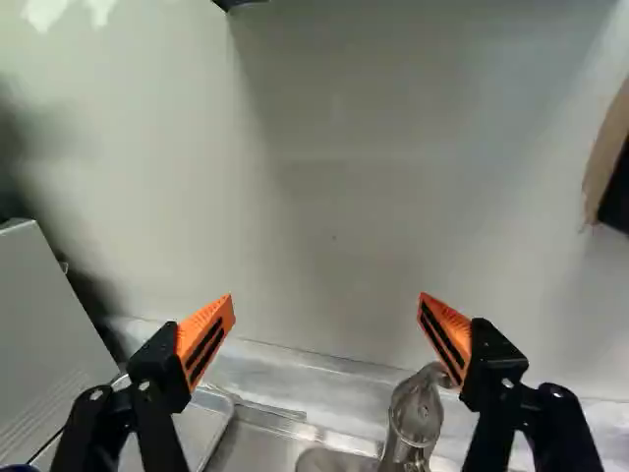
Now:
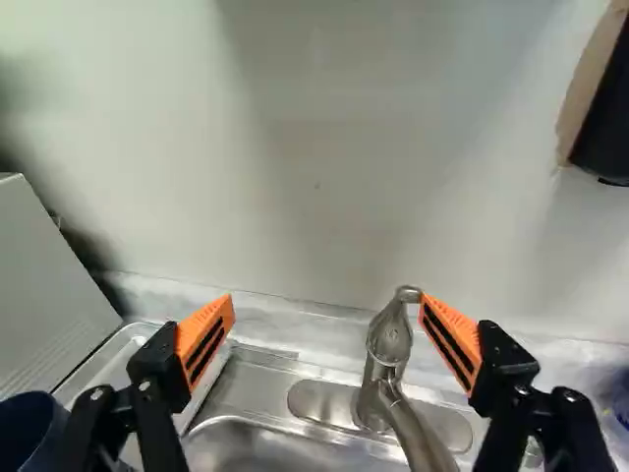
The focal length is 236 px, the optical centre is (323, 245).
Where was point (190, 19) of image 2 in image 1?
[214, 83]
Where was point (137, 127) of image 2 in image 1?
[155, 178]
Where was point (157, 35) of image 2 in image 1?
[182, 97]
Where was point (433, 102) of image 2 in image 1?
[453, 162]
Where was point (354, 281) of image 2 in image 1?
[369, 335]
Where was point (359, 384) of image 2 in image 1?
[377, 457]
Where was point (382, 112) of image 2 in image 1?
[401, 170]
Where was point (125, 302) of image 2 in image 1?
[124, 348]
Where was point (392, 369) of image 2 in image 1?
[420, 450]
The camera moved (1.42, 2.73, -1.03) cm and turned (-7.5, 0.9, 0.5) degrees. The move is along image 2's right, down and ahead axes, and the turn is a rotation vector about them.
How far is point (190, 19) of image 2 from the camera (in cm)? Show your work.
Match in image 1: (214, 83)
Lens distortion: too large to triangulate
Estimated depth: about 22.4 cm
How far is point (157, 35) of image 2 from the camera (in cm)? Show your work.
Match in image 1: (182, 97)
Lens distortion: too large to triangulate
Estimated depth: about 23.7 cm
